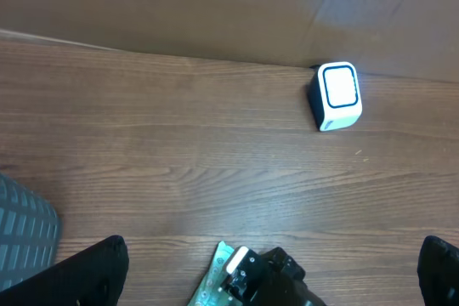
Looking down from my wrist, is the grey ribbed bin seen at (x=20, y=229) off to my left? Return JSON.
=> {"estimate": true}
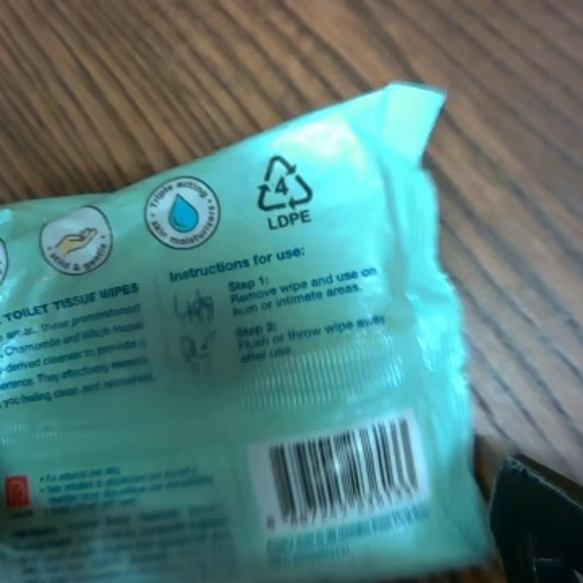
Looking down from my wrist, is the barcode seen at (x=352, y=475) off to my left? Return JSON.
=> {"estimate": false}
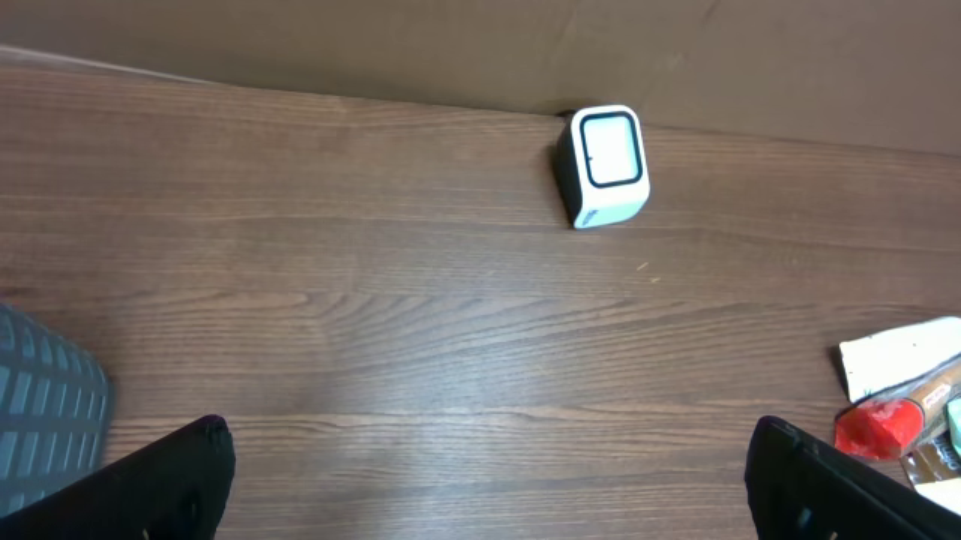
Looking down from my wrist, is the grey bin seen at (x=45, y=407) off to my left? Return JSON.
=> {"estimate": true}
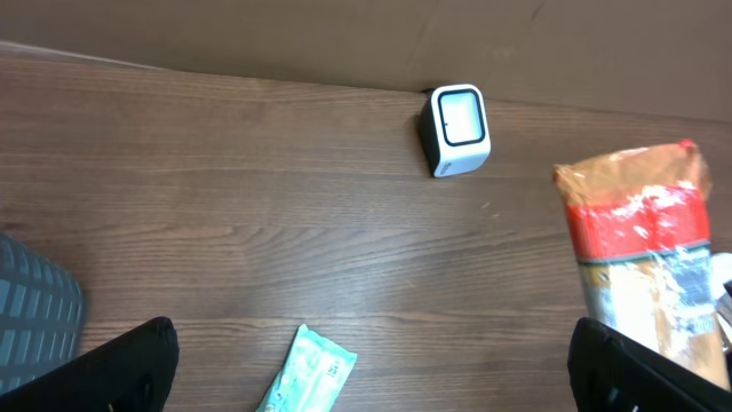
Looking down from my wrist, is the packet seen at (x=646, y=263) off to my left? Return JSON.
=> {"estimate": false}
